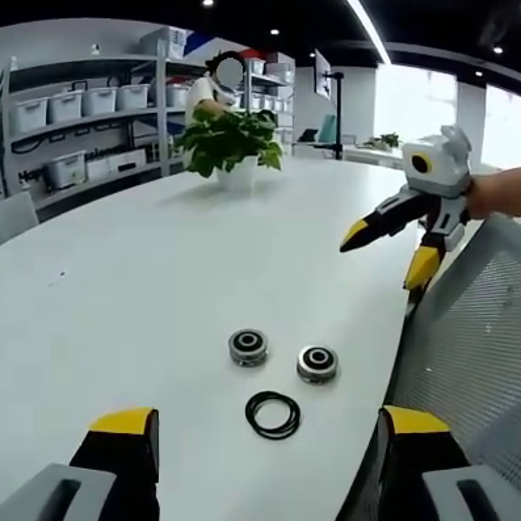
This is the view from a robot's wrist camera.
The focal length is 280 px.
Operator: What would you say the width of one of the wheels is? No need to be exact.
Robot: 40 mm.
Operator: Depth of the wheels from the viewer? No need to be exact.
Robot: 284 mm.
